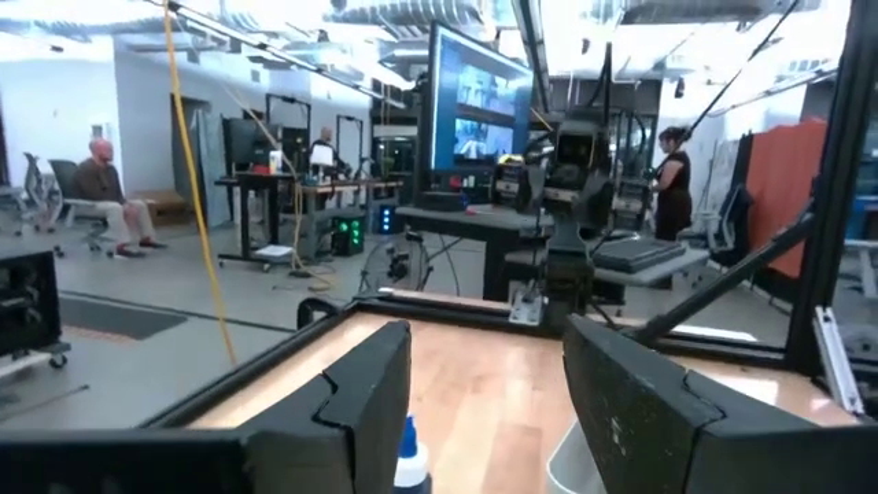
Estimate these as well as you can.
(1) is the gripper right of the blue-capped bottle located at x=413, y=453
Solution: Yes
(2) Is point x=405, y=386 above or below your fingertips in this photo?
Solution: Below
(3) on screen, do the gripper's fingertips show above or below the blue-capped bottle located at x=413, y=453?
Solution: Above
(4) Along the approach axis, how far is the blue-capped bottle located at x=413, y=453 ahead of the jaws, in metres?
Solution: 0.124
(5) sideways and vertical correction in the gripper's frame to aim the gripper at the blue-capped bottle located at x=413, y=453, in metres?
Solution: left: 0.029 / down: 0.161
